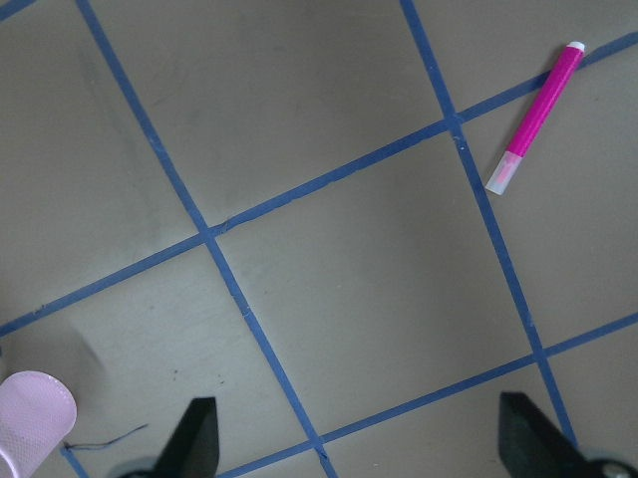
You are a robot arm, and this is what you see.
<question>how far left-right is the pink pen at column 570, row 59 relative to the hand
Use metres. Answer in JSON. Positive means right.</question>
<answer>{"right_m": 0.186}</answer>
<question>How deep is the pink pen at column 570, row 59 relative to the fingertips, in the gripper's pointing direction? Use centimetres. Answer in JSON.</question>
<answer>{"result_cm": 22.8}</answer>
